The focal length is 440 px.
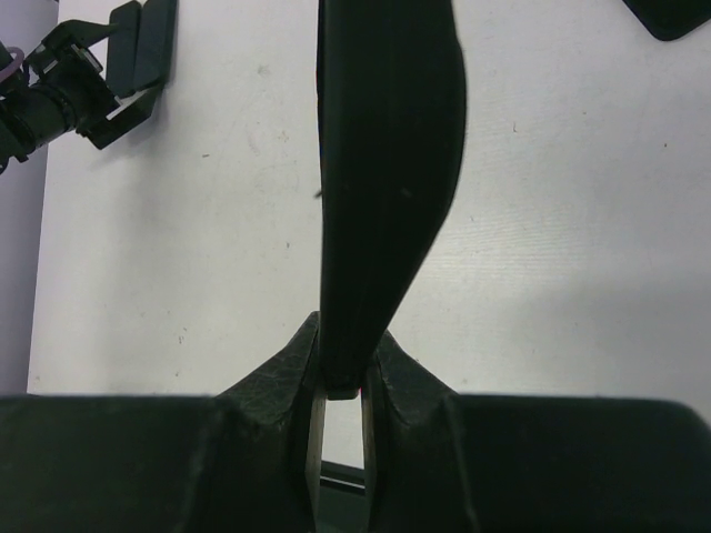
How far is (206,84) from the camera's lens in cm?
57.1

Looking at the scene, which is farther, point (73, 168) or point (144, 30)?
point (73, 168)

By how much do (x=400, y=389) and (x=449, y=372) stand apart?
32.2 centimetres

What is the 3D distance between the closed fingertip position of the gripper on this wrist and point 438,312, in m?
0.261

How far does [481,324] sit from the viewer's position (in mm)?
377

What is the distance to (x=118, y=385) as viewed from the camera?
60.6 cm

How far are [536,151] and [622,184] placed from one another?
0.071 meters

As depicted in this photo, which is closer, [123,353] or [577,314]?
[577,314]

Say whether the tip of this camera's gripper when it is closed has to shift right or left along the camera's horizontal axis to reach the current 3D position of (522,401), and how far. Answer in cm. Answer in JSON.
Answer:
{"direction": "right", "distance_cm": 1.6}

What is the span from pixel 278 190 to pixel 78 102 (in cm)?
26.4

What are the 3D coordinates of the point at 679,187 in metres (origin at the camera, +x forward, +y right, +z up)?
(0.317, 0.239, 0.057)

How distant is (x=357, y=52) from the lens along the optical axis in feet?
0.154

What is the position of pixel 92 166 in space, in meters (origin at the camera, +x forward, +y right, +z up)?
(0.681, -0.410, 0.156)

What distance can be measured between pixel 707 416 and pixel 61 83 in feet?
2.275

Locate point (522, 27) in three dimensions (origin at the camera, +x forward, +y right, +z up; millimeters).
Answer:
(381, 149, 209)

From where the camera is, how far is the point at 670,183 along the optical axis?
1.048 ft

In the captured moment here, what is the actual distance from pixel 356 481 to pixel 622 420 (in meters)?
0.433

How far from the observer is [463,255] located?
0.389 meters

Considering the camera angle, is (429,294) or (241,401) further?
(429,294)

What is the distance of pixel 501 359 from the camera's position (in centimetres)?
36.6

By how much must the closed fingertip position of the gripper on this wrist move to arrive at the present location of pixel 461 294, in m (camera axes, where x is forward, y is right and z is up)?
(0.238, 0.099, -0.008)

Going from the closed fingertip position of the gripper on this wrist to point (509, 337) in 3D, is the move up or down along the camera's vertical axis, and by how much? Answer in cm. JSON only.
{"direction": "down", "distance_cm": 4.1}

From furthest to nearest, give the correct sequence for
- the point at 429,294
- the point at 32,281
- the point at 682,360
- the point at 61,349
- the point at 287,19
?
the point at 32,281
the point at 61,349
the point at 287,19
the point at 429,294
the point at 682,360

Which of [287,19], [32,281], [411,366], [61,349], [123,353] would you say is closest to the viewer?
[411,366]

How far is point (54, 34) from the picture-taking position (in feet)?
1.644

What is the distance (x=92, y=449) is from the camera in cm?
3.1

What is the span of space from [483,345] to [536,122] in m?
0.195
